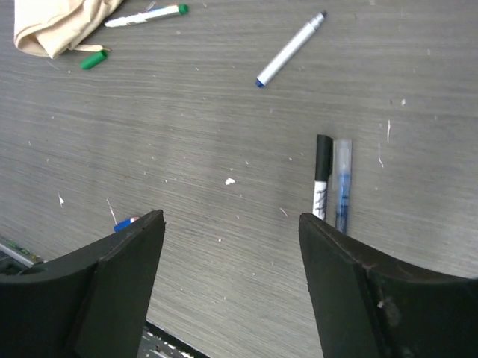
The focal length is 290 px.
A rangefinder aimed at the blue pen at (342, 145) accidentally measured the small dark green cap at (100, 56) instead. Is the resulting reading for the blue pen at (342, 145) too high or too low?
Too high.
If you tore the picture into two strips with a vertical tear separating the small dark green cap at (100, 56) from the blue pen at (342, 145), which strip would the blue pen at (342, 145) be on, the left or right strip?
Right.
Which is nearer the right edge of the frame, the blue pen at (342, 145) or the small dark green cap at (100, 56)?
The blue pen.
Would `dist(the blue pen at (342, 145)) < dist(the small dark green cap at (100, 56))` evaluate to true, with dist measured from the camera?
Yes.
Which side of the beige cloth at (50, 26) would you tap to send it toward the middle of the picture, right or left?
Left.
